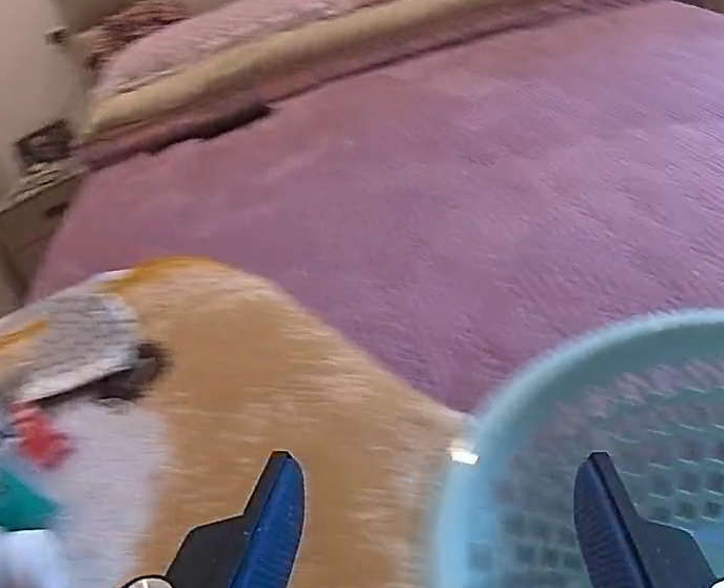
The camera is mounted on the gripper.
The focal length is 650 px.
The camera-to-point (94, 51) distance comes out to 186.7 cm.
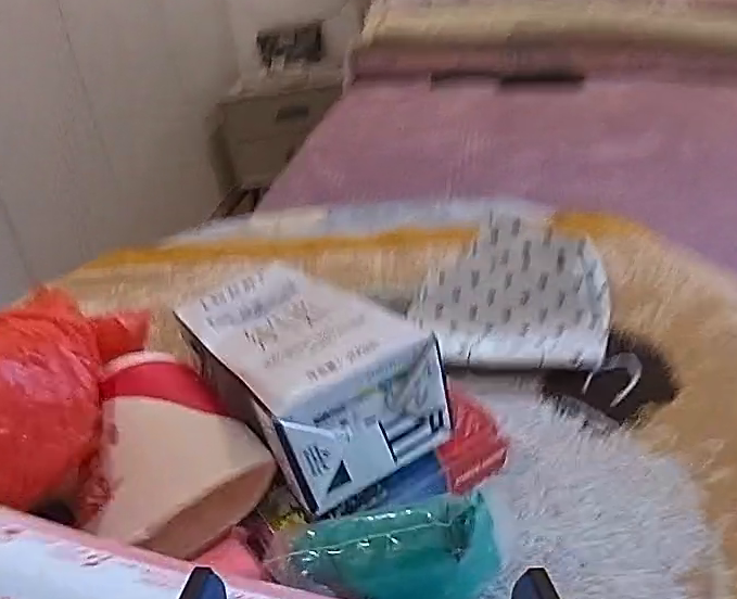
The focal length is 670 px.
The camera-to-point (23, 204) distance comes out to 130.1 cm.
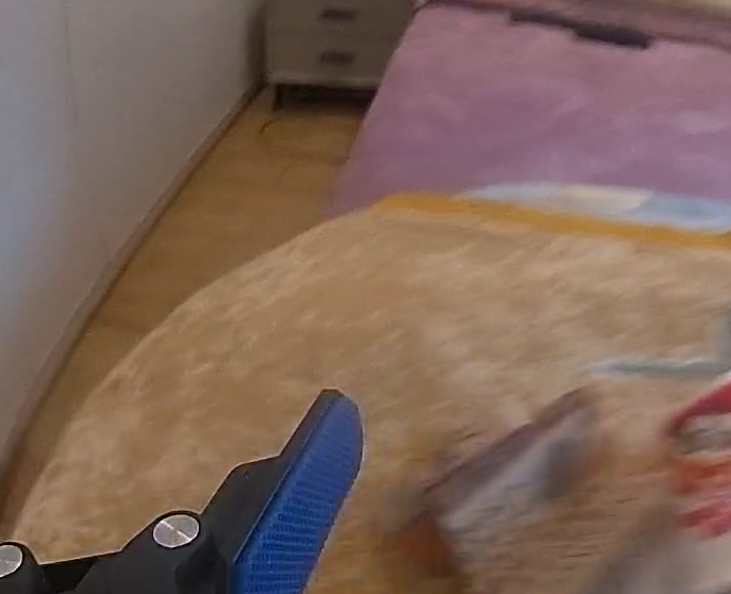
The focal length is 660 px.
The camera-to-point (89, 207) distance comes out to 128.8 cm.
